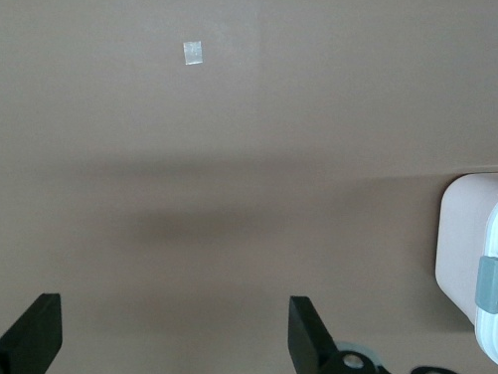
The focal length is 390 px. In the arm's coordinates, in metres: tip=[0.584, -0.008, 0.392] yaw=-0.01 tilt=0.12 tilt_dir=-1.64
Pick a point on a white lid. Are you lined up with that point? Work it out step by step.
White lid: at (497, 279)
Where the gripper would land: (195, 146)
Error right in the picture ≈ 0.343 m
Error up in the picture ≈ -0.136 m
Picture right, in the arm's axes = (cos(yaw), sin(yaw)) = (cos(-0.01), sin(-0.01)) = (1.000, -0.010)
Picture up, in the arm's axes = (-sin(yaw), cos(yaw)) = (0.010, 1.000)
Move = error right * picture right + error up * picture up = 0.343 * (1.000, -0.010) + (-0.136) * (0.010, 1.000) = (0.342, -0.139) m
New position = tip + move = (0.584, -0.008) + (0.342, -0.139) = (0.926, -0.147) m
Distance to move = sqrt(0.342^2 + (-0.139)^2) = 0.369 m
Lined up (within 0.02 m)? 0.369 >= 0.02, so no
